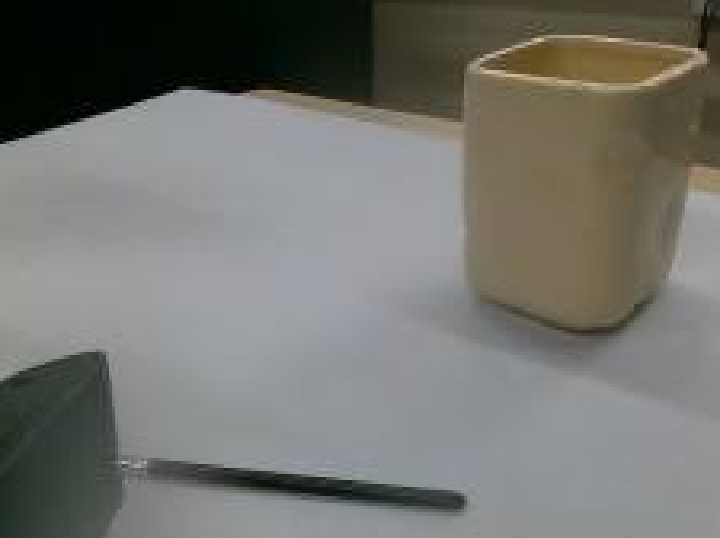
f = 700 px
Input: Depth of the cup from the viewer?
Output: Approx. 25.4 centimeters.
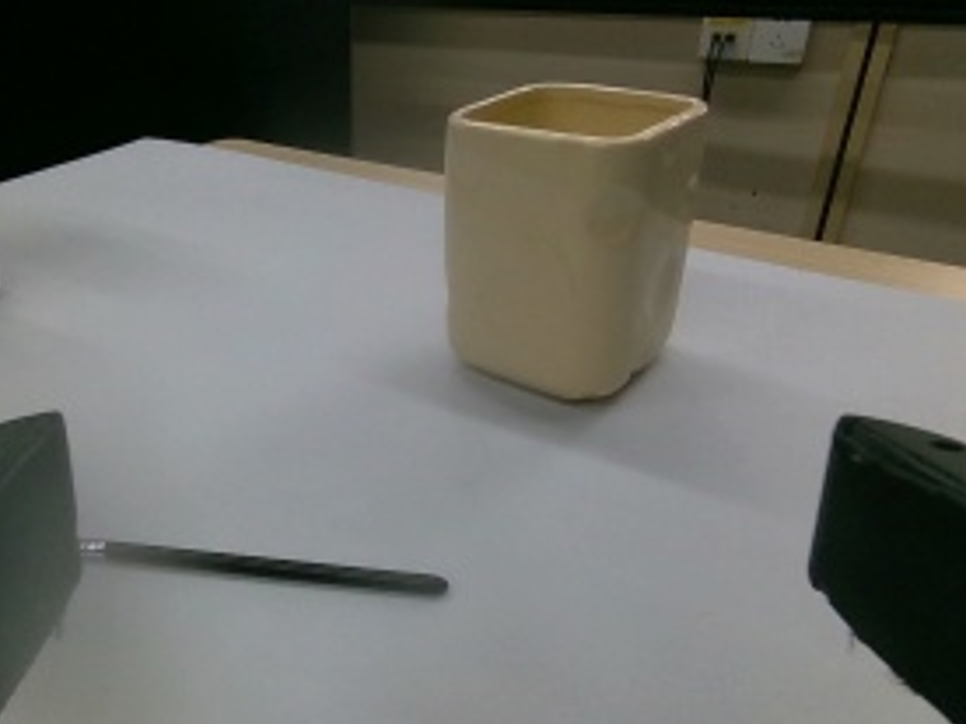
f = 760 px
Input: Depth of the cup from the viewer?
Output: Approx. 25.8 centimeters.
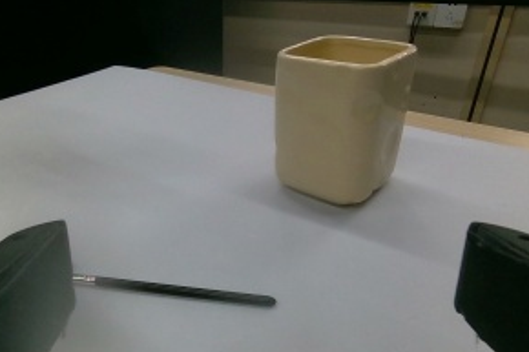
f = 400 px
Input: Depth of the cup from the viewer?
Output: Approx. 25.2 centimeters.
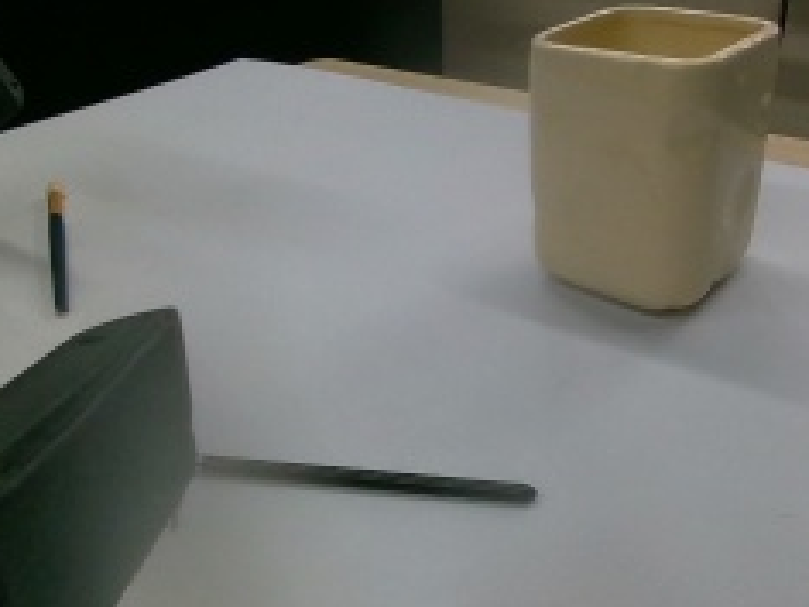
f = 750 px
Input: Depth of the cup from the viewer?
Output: Approx. 26.3 centimeters.
